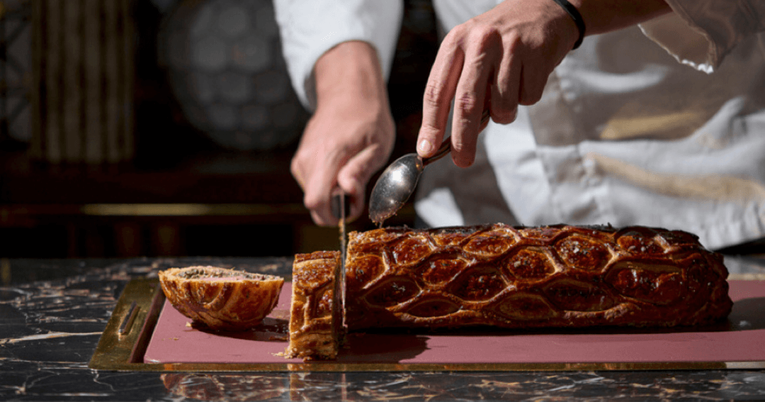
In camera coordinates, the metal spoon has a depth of 82.1 centimetres.
